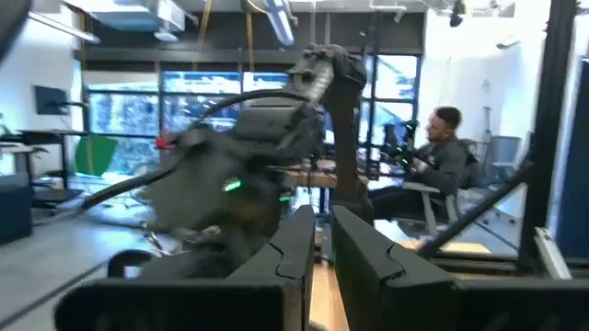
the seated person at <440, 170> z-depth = 2028 millimetres.
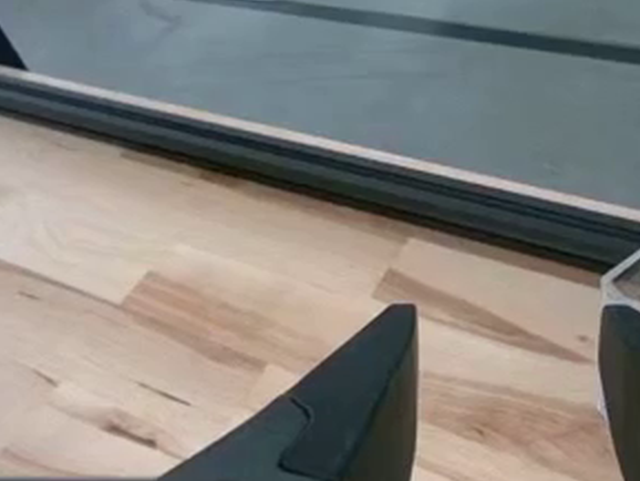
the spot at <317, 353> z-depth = 323 millimetres.
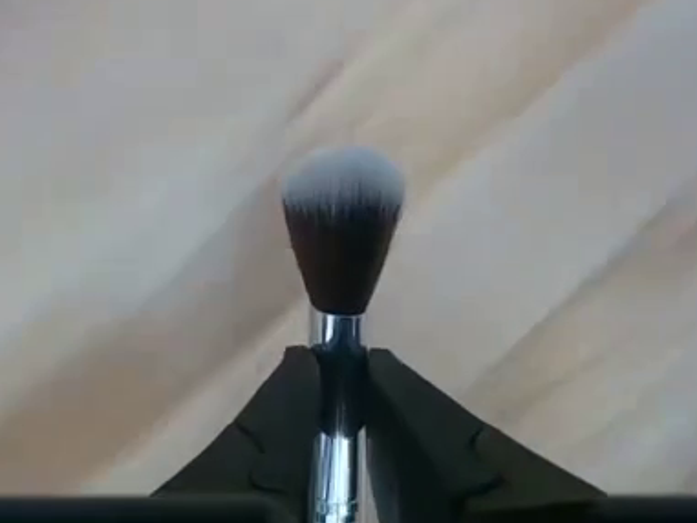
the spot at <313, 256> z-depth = 95 millimetres.
